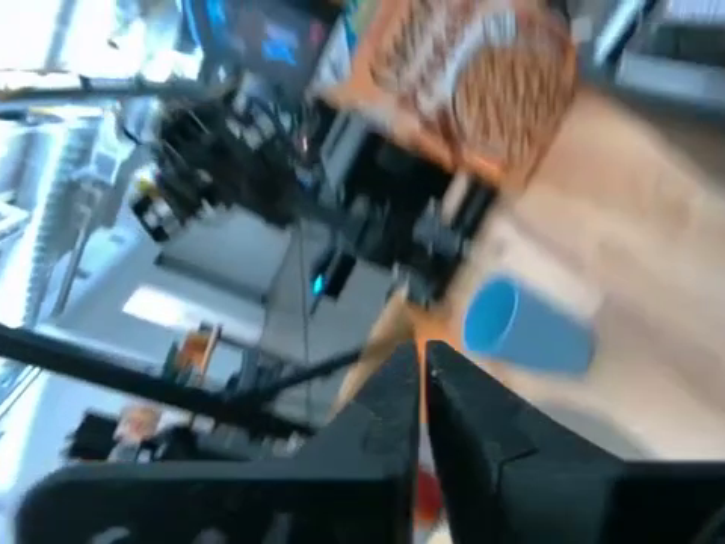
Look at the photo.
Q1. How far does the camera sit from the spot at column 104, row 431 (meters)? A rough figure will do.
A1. 3.8 metres

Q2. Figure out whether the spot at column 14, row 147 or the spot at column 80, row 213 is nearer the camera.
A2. The spot at column 14, row 147

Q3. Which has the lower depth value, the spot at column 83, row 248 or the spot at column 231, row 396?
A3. The spot at column 231, row 396

